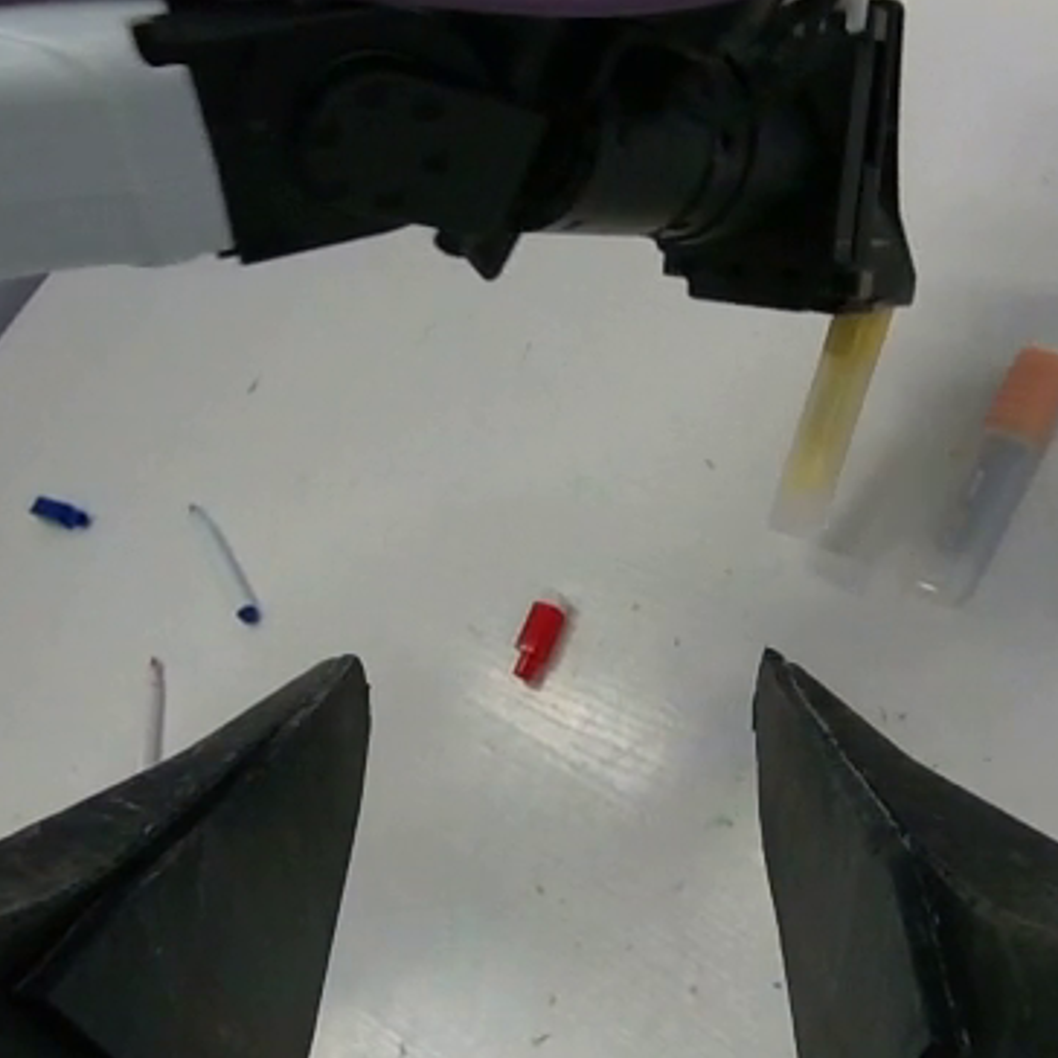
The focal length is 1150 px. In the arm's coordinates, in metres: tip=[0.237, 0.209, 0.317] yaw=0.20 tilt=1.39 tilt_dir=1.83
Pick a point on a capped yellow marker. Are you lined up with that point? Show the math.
Capped yellow marker: pixel (835, 431)
Where the gripper would land if lowered vertically: (873, 997)
Gap right in the picture ≈ 0.015 m, ignoring height (the point only appears left of the landing spot because of the viewpoint)
Gap up in the picture ≈ 0.209 m
Picture right, in the arm's axes = (cos(yaw), sin(yaw)) = (cos(0.20), sin(0.20)) = (0.980, 0.199)
Picture up, in the arm's axes = (-sin(yaw), cos(yaw)) = (-0.199, 0.980)
Move = gap right · picture right + gap up · picture up = 0.015 · (0.980, 0.199) + 0.209 · (-0.199, 0.980) = (-0.027, 0.208) m
New position = tip + move = (0.237, 0.209) + (-0.027, 0.208) = (0.210, 0.417) m
Length of the move = √((-0.027)² + 0.208²) = 0.210 m
Lined up (within 0.02 m)? 0.210 ≥ 0.02, so no
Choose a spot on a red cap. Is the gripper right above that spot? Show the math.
Red cap: pixel (539, 635)
Where the gripper would land if lowered vertically: (873, 997)
Gap right in the picture ≈ -0.126 m
Gap up in the picture ≈ 0.153 m
Picture right, in the arm's axes = (cos(yaw), sin(yaw)) = (cos(0.20), sin(0.20)) = (0.980, 0.199)
Picture up, in the arm's axes = (-sin(yaw), cos(yaw)) = (-0.199, 0.980)
Move = gap right · picture right + gap up · picture up = -0.126 · (0.980, 0.199) + 0.153 · (-0.199, 0.980) = (-0.154, 0.125) m
New position = tip + move = (0.237, 0.209) + (-0.154, 0.125) = (0.083, 0.334) m
Length of the move = √((-0.154)² + 0.125²) = 0.198 m
Lined up (within 0.02 m)? 0.198 ≥ 0.02, so no
